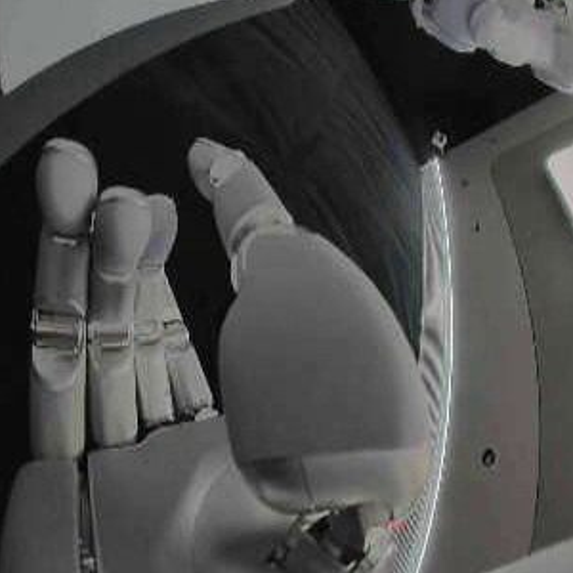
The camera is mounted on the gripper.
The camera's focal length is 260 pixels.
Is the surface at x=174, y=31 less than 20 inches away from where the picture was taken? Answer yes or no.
Yes
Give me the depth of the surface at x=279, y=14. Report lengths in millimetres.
About 1301 millimetres
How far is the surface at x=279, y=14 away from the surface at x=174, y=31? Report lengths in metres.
About 1.535 metres
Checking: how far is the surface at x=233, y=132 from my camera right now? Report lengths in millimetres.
About 849 millimetres
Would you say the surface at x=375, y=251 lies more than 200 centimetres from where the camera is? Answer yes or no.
No
